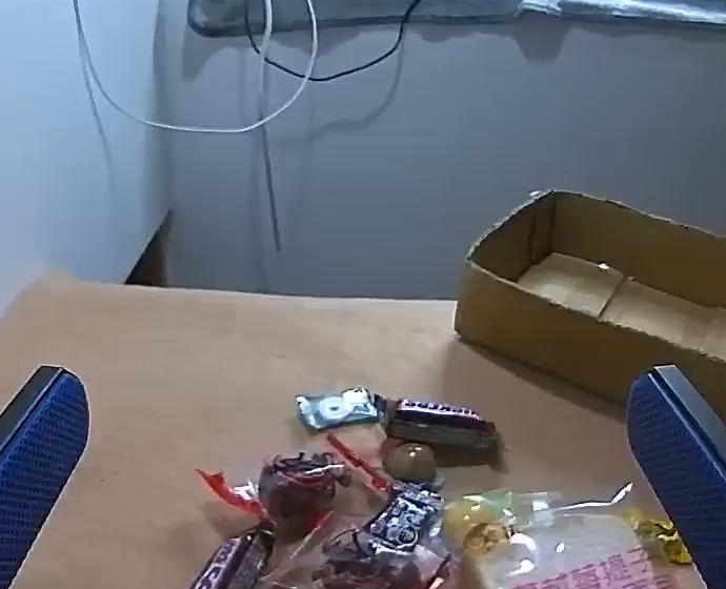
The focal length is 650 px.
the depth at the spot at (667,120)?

From the lens, the spot at (667,120) is about 0.810m away.

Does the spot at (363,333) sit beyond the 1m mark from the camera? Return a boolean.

false

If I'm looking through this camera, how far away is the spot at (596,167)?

The camera's distance to the spot at (596,167) comes out to 0.850m.

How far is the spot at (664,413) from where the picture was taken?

The depth at the spot at (664,413) is 0.096m.

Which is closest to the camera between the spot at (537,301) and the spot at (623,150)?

Of the spot at (537,301) and the spot at (623,150), nearest the camera position is the spot at (537,301).

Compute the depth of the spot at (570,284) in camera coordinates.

The distance from the camera to the spot at (570,284) is 0.508m.

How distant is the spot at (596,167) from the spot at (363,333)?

The estimated distance from the spot at (596,167) to the spot at (363,333) is 0.546m.

